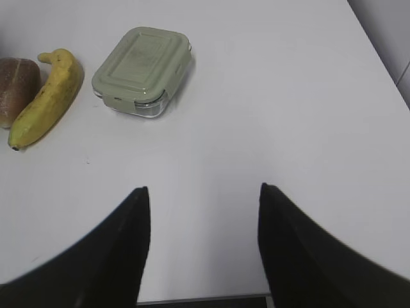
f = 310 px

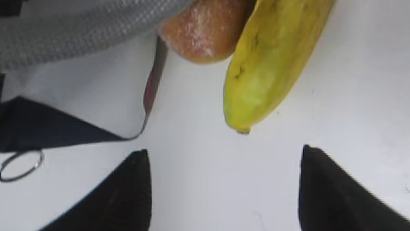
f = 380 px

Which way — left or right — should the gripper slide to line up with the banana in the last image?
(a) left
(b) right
b
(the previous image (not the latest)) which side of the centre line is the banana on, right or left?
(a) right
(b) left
b
